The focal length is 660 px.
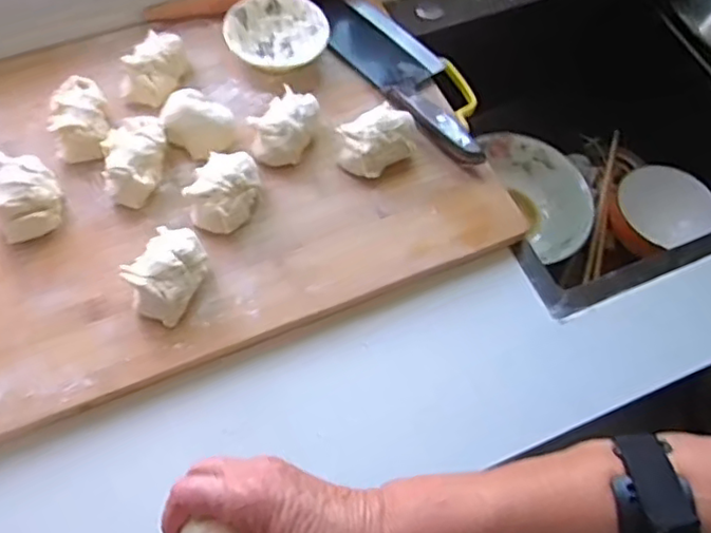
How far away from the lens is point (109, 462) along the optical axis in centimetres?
60.0

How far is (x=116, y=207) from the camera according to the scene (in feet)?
2.034

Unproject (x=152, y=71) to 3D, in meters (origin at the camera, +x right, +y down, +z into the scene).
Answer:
(-0.209, -0.201, 0.661)

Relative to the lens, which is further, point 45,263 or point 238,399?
point 238,399

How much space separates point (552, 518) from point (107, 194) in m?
0.482

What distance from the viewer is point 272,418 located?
667mm

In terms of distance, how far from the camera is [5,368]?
1.774ft

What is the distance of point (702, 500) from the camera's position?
0.336 metres

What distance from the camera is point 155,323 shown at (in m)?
0.577

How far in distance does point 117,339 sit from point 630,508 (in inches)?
16.53

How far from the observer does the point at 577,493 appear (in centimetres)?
34.3

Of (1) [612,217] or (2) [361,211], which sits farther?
(1) [612,217]

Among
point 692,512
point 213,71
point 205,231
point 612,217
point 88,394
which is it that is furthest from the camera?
point 612,217

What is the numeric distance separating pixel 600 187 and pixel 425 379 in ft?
1.416

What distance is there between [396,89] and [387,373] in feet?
0.993

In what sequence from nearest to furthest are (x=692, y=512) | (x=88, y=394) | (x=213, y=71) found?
(x=692, y=512), (x=88, y=394), (x=213, y=71)

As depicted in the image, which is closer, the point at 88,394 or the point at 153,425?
the point at 88,394

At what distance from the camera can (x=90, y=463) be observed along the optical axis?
0.591 m

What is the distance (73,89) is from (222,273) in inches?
9.55

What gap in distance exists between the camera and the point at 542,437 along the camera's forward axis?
668 millimetres

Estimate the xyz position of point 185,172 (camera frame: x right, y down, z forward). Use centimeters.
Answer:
(-17.0, -9.4, 64.4)

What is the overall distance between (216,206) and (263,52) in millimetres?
223

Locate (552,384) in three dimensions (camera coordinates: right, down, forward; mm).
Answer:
(190, 116, 662)
